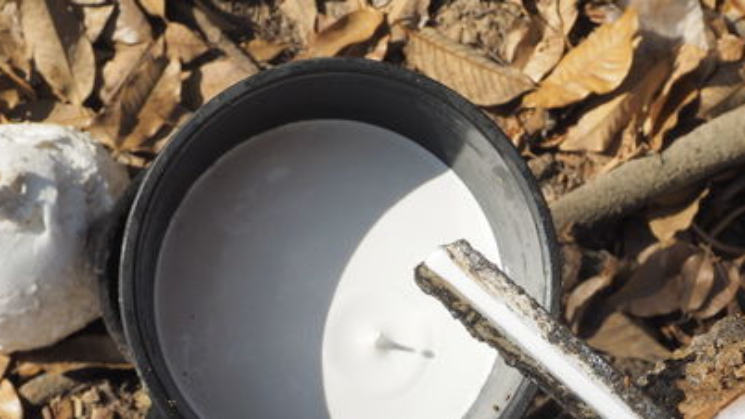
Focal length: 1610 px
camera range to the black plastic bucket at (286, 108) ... 57.6 cm.
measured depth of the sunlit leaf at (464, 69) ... 60.5 cm.
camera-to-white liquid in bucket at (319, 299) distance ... 58.5 cm.
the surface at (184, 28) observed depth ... 60.3 cm.
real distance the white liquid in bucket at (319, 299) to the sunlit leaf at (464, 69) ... 10.3 cm.
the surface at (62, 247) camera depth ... 54.1 cm.
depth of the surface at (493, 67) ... 60.4 cm.
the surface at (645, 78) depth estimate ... 59.8 cm.
